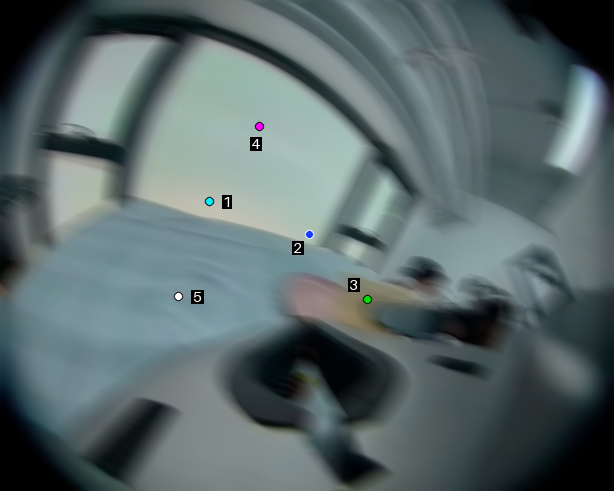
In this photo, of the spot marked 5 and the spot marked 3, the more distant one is the spot marked 5.
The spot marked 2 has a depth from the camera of 132.4 centimetres.
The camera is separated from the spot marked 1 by 81.4 centimetres.
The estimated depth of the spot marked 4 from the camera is 73.0 centimetres.
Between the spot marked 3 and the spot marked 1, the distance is 102.2 centimetres.
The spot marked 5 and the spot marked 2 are 117.1 centimetres apart.
